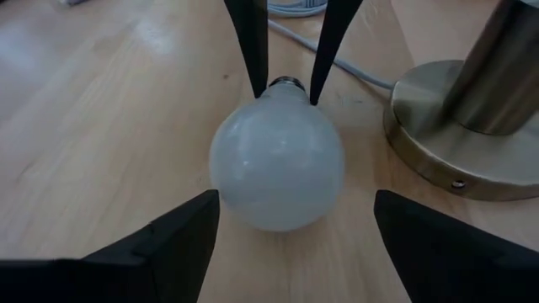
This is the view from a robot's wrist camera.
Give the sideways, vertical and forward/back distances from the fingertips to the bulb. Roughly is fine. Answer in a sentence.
In the end effector's own frame, reaching the bulb takes a move of 8 millimetres left, 21 millimetres up and 5 millimetres back.
